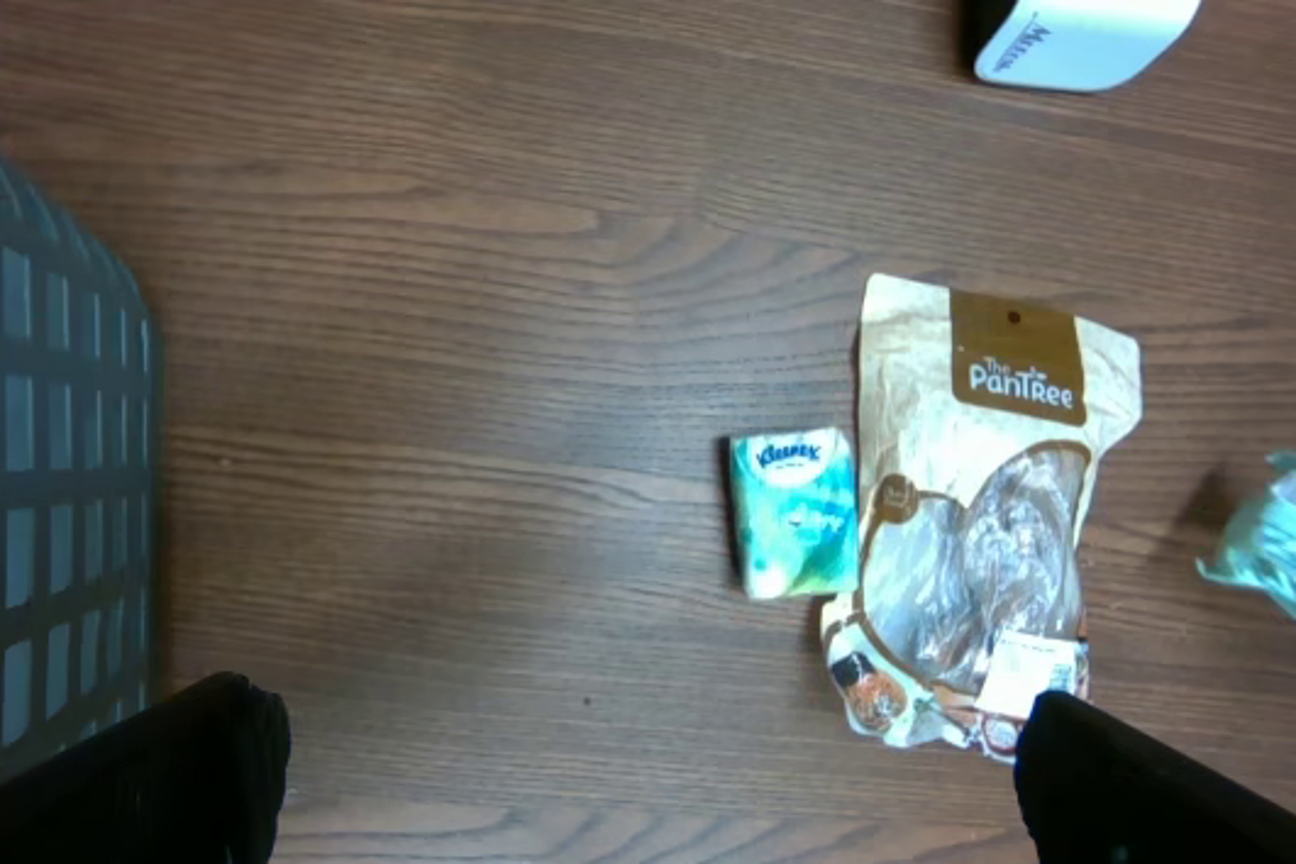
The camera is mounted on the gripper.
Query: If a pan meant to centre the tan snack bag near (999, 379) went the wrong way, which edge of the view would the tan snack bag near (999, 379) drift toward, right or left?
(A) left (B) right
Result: (B)
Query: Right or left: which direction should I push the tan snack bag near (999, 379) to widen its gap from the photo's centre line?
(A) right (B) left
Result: (A)
